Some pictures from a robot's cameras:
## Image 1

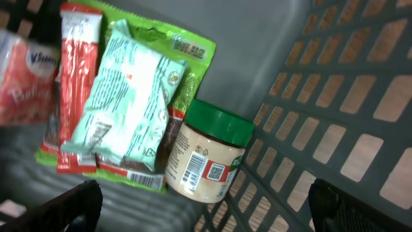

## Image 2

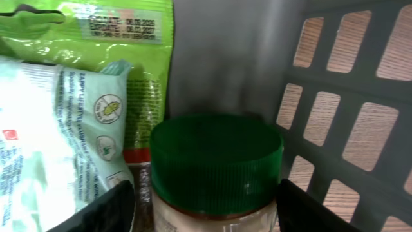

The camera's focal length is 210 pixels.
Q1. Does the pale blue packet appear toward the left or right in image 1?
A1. left

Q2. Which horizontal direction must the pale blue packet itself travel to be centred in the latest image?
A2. right

